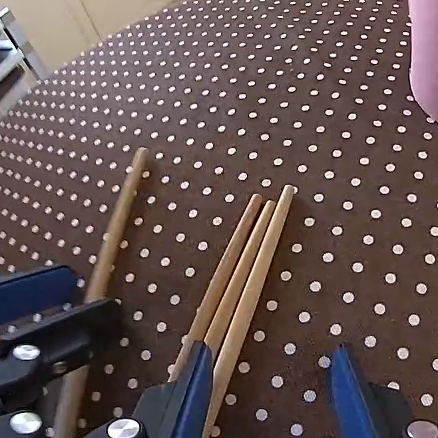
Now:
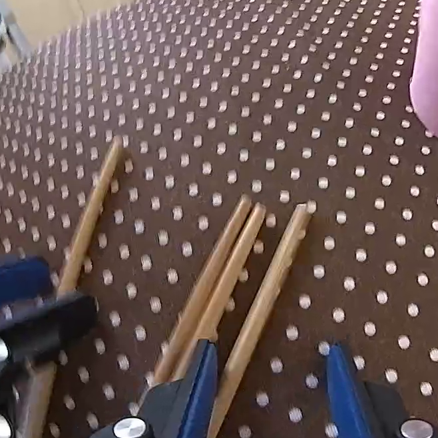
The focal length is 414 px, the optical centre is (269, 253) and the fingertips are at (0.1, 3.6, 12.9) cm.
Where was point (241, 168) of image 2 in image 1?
[251, 167]
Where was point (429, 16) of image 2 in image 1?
[415, 5]
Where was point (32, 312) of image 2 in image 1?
[59, 317]
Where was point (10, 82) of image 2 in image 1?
[30, 104]
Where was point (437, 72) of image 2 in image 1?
[428, 59]
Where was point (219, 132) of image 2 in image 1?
[230, 134]
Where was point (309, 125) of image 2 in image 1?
[314, 121]
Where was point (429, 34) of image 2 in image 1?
[417, 23]
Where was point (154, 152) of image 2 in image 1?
[168, 158]
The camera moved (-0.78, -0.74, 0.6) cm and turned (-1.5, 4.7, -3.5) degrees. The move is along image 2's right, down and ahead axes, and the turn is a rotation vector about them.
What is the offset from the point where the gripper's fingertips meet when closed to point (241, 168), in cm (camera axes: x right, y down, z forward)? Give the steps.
Match in image 1: (251, 167)
Lens distortion: small
Without the rotation = (251, 167) rotated by (1.5, -4.7, 3.5) degrees = (222, 153)
Shift in x = 222 − 241 = -19 px
Pixels from centre = 222 − 269 = -47 px
Depth = (focal length × move right − pixels from centre × move ahead) / shift = (414 × (-0.78) − (-47) × 0.6) / (-19) = (-322.92 − (-28.2)) / (-19) = -294.72 / (-19) = 15.5 cm
Right of the camera = (x − centre x) × depth / focal length = (241 − 269) × 15.5 / 414 = -1.0 cm
Down from the camera = (y − centre y) × depth / focal length = (168 − 253) × 15.5 / 414 = -3.2 cm
From the fingertips = (right, down, depth) − fingertips = (-1.0, -3.2, 15.5) − (0.1, 3.6, 12.9) = (-1.1, -6.8, 2.6) cm
Between the fingers? no
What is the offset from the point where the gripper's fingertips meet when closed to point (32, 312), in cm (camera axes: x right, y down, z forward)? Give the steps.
Match in image 1: (59, 317)
Lens distortion: too large to triangulate
Depth by eye ≈ 11.7 cm
Right of the camera ≈ -7.7 cm
Down from the camera ≈ 1.9 cm
From the fingertips = (right, down, depth) − fingertips = (-7.7, 1.9, 11.7) − (0.1, 3.6, 12.9) = (-7.8, -1.7, -1.2) cm
Between the fingers? no
